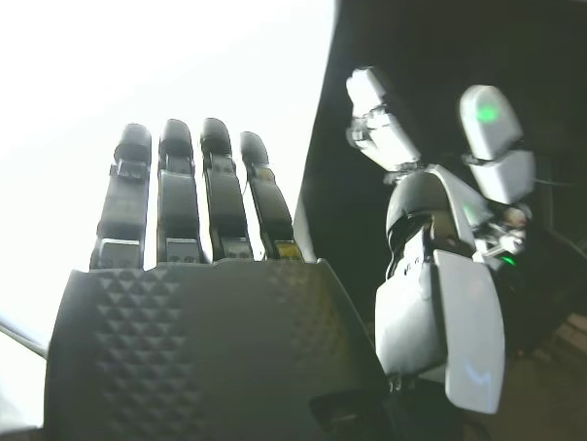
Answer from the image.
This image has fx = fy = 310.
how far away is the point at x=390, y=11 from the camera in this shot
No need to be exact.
534mm.
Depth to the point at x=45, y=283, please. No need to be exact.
355mm.
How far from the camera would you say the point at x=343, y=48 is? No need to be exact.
549mm.
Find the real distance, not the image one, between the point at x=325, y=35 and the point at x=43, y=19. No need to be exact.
380mm.
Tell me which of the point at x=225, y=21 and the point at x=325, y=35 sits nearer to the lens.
The point at x=225, y=21.
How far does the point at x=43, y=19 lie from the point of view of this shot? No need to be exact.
278mm.
